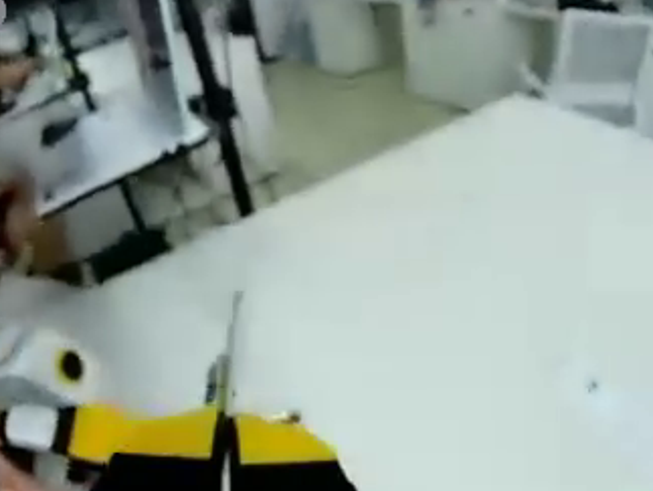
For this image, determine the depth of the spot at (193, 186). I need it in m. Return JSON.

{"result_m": 1.91}

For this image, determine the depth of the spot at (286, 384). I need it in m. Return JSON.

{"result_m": 0.39}

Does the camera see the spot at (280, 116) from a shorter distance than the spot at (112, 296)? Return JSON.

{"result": false}

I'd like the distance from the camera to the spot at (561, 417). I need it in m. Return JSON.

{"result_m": 0.32}

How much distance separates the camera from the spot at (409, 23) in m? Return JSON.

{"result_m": 2.64}

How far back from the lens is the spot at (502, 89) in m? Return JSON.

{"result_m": 2.40}

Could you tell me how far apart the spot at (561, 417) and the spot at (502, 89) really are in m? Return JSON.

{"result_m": 2.51}

